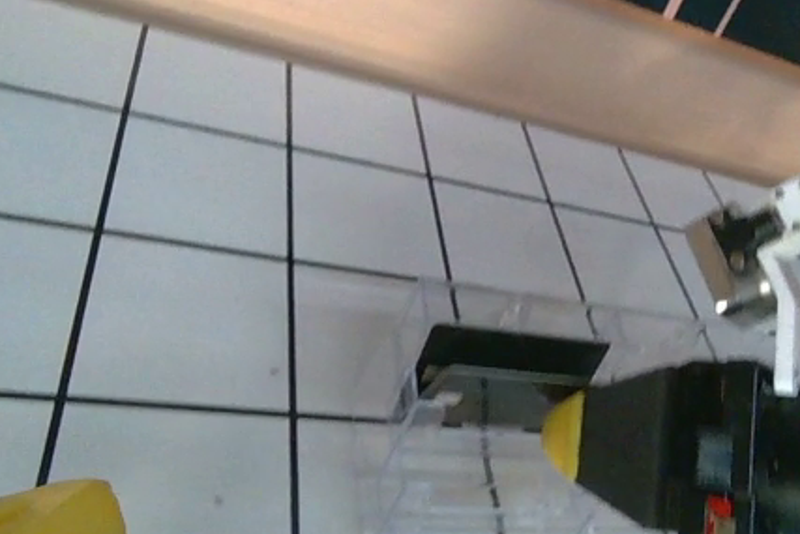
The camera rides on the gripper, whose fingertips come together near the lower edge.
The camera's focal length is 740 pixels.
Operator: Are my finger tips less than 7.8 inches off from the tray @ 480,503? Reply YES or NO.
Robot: NO
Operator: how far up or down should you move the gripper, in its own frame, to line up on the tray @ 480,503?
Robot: down: 7.9 inches
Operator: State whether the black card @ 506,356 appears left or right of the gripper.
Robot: right
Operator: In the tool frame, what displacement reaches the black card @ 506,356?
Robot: right: 0.4 inches; down: 4.0 inches; forward: 7.3 inches
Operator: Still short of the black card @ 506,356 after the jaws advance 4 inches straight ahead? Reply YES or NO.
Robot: YES
